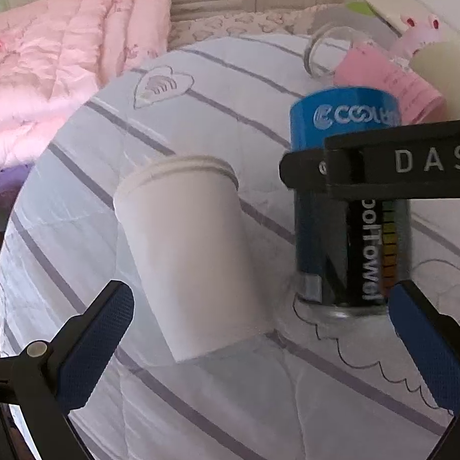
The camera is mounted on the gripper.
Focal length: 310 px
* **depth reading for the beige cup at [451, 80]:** 9 inches
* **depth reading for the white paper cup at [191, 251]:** 5 inches
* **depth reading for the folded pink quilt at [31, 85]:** 21 inches
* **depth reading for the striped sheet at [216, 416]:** 5 inches
